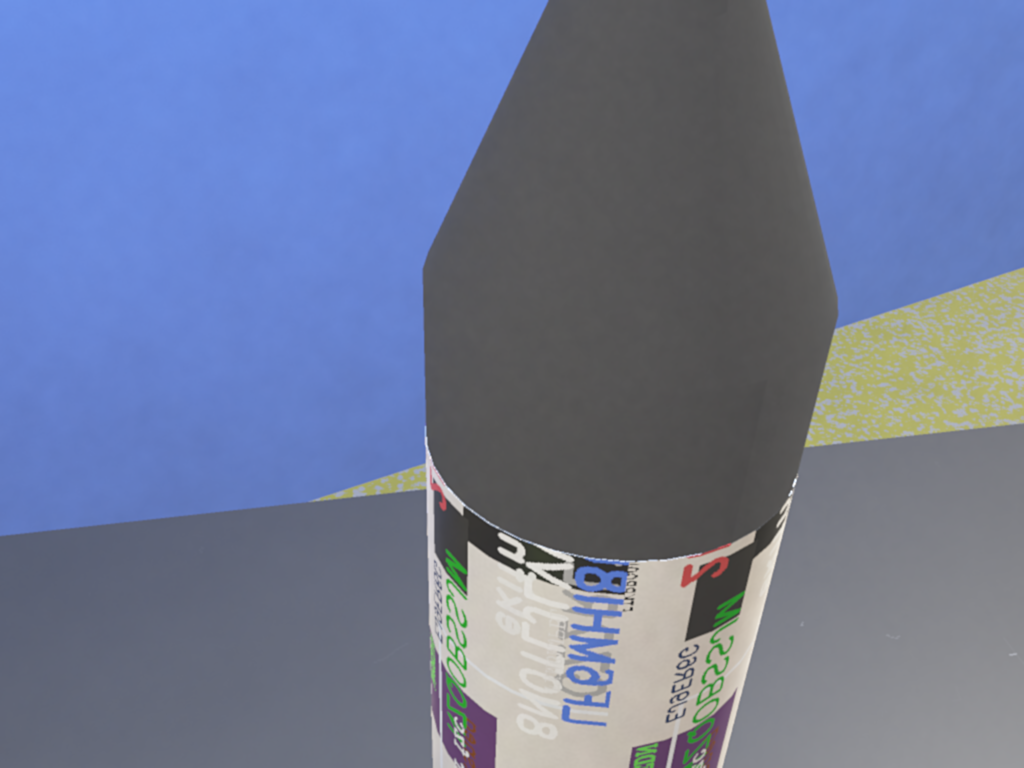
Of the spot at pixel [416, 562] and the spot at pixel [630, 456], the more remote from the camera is the spot at pixel [416, 562].
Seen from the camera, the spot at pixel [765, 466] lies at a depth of 17.2 cm.
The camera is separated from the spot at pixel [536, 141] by 15.3 cm.
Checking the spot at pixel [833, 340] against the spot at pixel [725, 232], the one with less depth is the spot at pixel [725, 232].
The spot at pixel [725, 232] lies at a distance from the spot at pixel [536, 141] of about 3.2 cm.
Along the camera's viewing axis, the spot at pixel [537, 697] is 20.0 cm out.
